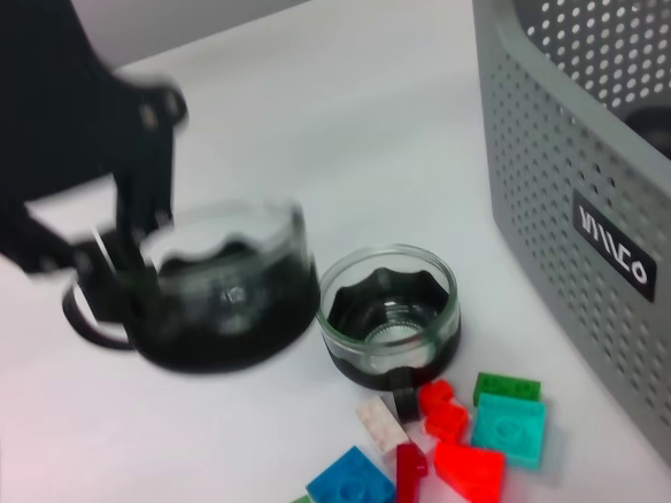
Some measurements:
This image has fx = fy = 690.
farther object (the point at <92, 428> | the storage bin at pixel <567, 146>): point at <92, 428>
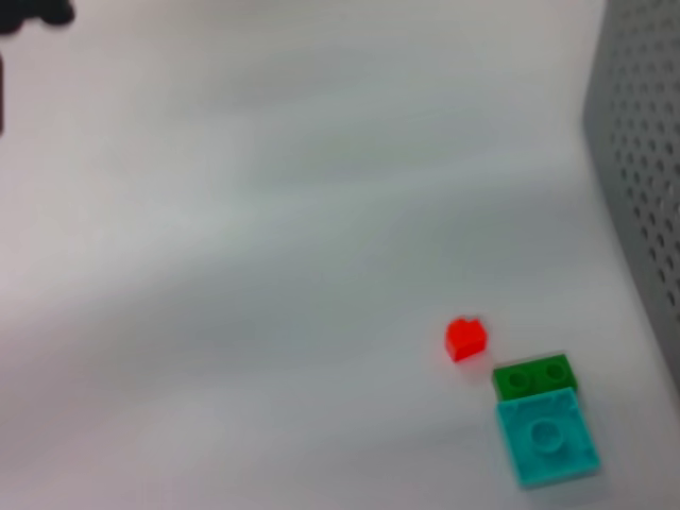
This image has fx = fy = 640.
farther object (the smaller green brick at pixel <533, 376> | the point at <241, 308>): point at <241, 308>
